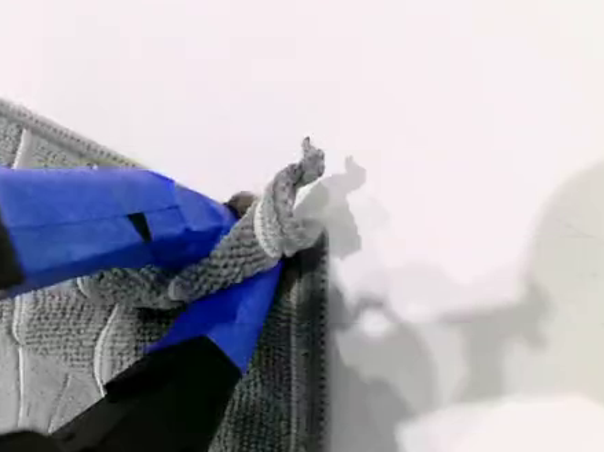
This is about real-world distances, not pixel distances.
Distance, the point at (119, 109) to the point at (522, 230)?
roughly 10.5 cm
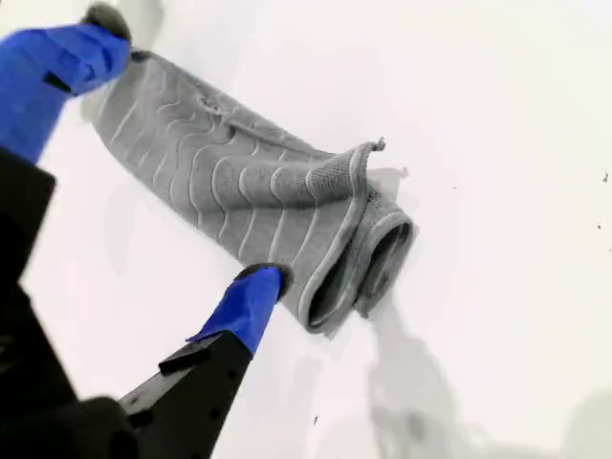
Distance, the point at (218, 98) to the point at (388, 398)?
roughly 24.0 cm
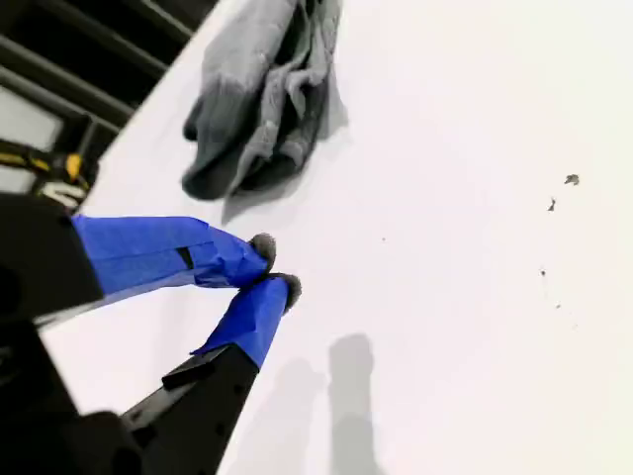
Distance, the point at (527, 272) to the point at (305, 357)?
roughly 9.2 cm
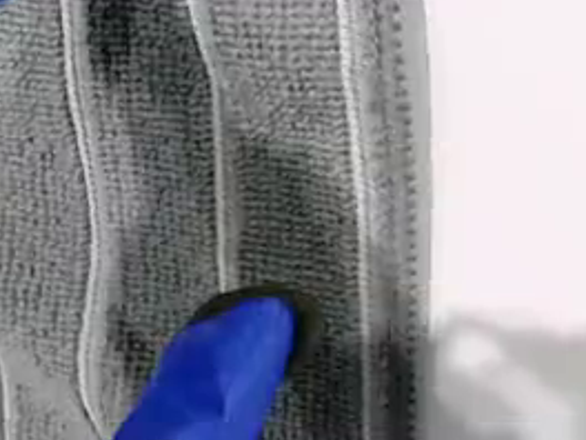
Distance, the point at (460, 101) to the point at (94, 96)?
roughly 6.1 cm
